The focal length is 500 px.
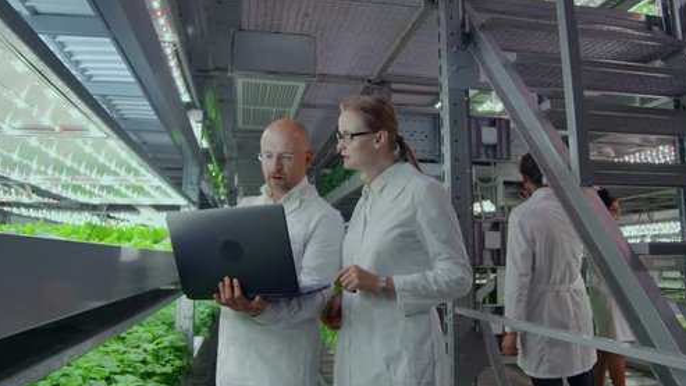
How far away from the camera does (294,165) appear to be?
1823 mm

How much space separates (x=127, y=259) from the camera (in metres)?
1.41

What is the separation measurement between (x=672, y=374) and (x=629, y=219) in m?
9.08

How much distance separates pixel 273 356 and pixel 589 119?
152 cm

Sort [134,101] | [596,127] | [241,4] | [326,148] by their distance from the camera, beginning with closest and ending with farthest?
[596,127] → [134,101] → [241,4] → [326,148]

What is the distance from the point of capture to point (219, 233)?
4.53ft

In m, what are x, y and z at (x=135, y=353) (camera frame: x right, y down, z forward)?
(-1.01, 0.78, 2.48)

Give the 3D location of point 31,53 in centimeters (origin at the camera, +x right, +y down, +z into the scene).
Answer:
(-60, -27, 97)

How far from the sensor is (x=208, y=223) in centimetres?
139

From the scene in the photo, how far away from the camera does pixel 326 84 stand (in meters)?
4.61

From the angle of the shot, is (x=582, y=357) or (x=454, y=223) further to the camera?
(x=582, y=357)

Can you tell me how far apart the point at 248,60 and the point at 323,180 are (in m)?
4.33

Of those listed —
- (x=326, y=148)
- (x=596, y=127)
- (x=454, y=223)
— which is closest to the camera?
(x=454, y=223)

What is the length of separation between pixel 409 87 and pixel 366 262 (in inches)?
131

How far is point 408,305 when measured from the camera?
1.52 meters

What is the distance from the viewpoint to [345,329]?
1.69 meters

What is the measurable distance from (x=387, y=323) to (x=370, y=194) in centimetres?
47

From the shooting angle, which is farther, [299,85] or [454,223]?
[299,85]

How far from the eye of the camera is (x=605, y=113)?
1975mm

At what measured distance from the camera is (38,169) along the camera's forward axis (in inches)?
70.8

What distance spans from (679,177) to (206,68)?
11.5ft

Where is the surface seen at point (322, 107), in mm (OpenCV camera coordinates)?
(-225, -915, 5381)

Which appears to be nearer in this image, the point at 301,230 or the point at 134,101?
the point at 301,230
